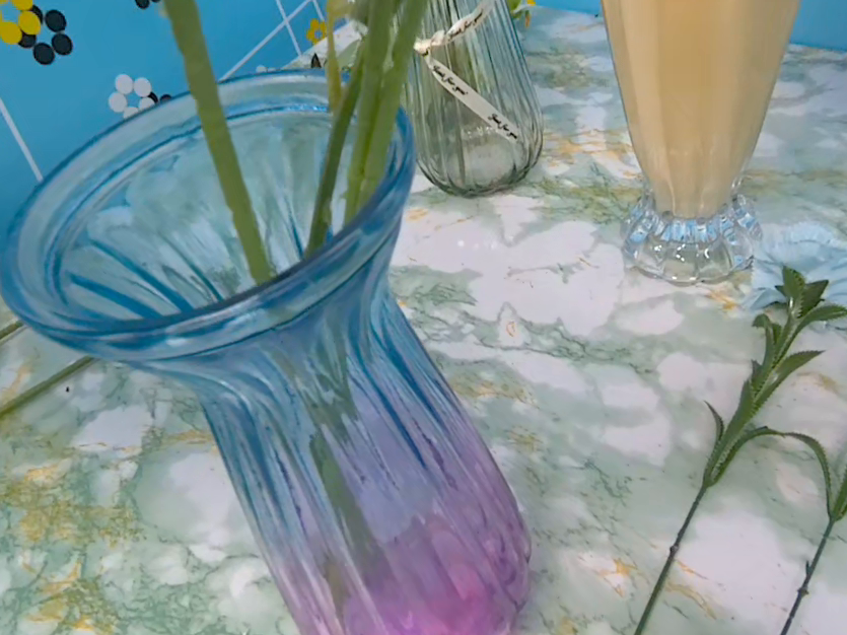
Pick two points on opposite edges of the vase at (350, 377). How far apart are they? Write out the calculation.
Real span ≈ 21.0 cm
Opposite edges: (127, 120), (528, 581)
Apparent span = √((528 - 127)² + (581 - 120)²) = 611 px
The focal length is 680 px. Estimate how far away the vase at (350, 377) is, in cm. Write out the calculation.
Distance = focal length × real span / apparent span = 680 × 21.0 / 611 = 23.4 cm
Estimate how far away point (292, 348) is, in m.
0.160
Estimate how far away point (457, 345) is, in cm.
43.8
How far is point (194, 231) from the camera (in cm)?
20.5
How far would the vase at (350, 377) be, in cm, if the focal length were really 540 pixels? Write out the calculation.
Distance = focal length × real span / apparent span = 540 × 21.0 / 611 = 18.6 cm
